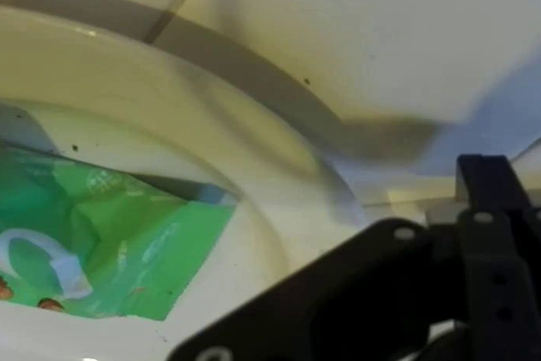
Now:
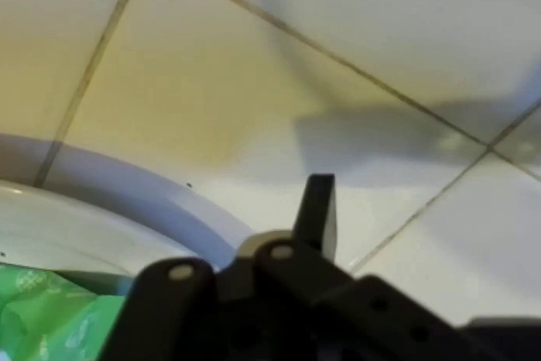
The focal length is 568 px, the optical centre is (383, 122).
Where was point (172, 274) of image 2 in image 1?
on the gripper
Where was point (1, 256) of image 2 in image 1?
[73, 150]
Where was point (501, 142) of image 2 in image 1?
out of view
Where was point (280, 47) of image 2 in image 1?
out of view
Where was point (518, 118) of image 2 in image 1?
out of view
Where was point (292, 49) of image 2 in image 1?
out of view
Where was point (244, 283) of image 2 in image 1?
on the gripper
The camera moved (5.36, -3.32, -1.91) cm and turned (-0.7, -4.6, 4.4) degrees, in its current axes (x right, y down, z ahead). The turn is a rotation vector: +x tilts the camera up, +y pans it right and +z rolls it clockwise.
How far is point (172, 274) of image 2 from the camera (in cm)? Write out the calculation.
Same point in image 1: it moves with the camera, so can't triangulate
Estimated depth ≈ 10.5 cm
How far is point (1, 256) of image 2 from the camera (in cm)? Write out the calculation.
Same point in image 1: (73, 150)
Lens distortion: small
Corrected for the turn = (73, 150) rotated by (0.7, 4.6, -4.4) degrees = (133, 163)
Parallax in x = 133 − 1 = 132 px
Pixels from centre = 133 − 383 = -250 px
Depth = (focal length × move right − pixels from centre × move ahead) / parallax = (568 × 5.36 − (-250) × (-1.91)) / 132 = (3044.48 − 477.5) / 132 = 2566.98 / 132 = 19.4 cm
